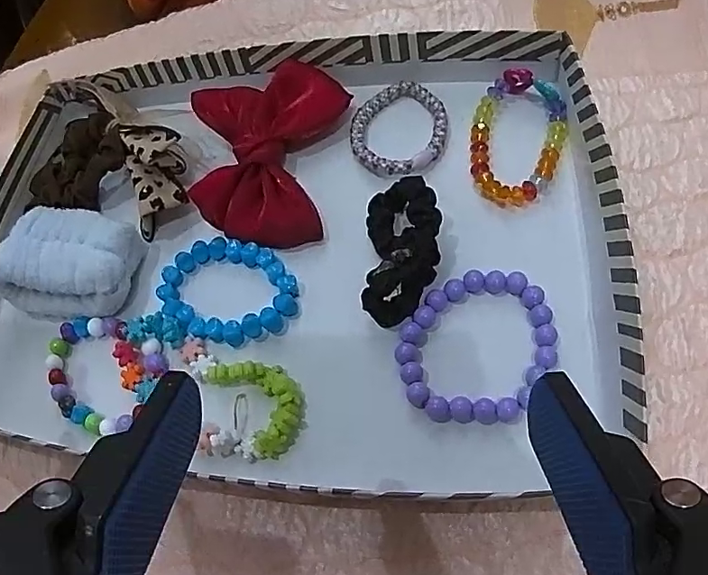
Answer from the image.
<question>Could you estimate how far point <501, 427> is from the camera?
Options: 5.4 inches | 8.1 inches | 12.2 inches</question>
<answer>8.1 inches</answer>
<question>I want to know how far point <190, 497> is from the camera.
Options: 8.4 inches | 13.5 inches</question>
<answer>8.4 inches</answer>
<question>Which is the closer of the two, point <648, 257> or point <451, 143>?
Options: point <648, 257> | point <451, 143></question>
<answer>point <648, 257></answer>
